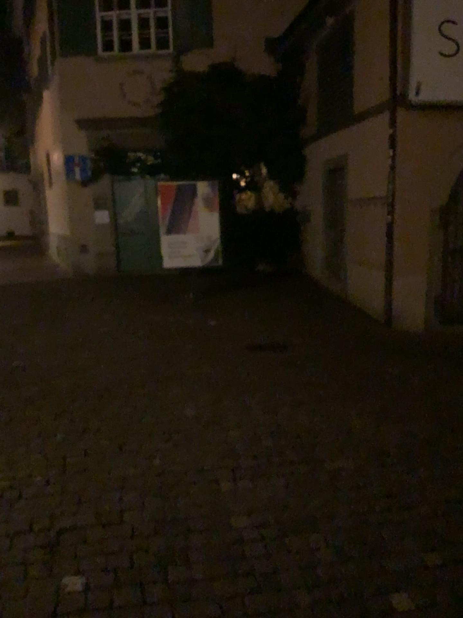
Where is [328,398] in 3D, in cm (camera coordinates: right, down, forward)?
(81, 79, 431)

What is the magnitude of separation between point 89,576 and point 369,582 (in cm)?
117

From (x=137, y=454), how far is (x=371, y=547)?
4.89 ft

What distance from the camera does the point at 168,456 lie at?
3.22m

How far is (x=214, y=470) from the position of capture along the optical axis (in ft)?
10.1

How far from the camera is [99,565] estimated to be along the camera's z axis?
222cm

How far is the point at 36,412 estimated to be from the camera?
12.7ft

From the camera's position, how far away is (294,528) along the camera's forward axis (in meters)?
2.54

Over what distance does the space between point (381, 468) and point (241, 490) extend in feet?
2.94

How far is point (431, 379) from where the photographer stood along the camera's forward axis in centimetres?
482

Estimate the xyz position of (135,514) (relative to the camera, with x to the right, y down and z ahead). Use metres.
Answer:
(-0.47, 1.05, 2.60)

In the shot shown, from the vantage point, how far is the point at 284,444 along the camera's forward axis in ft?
11.3

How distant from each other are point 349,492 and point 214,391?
1.76 m

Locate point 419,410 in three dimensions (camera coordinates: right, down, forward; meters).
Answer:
(1.48, 0.84, 4.07)

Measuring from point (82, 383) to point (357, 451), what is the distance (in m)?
2.40

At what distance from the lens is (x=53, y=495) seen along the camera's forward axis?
9.00 feet

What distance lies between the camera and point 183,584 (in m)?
2.14
